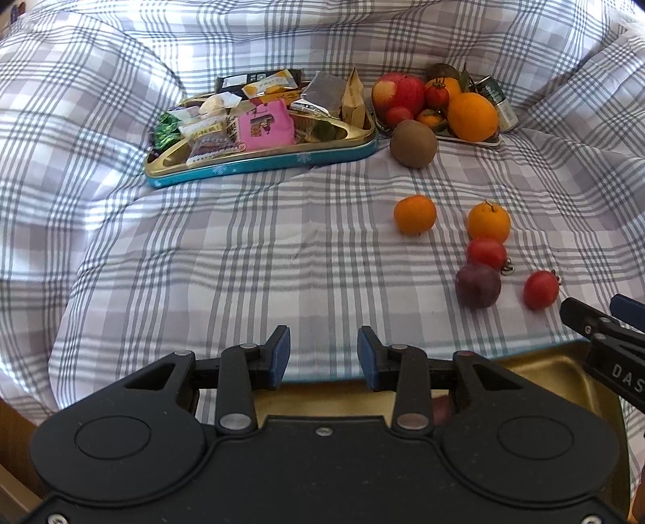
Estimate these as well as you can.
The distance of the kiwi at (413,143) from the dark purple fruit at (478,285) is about 18 cm.
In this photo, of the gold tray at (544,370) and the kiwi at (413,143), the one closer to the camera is the gold tray.
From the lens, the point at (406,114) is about 33 cm away.
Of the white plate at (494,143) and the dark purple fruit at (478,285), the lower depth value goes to the dark purple fruit.
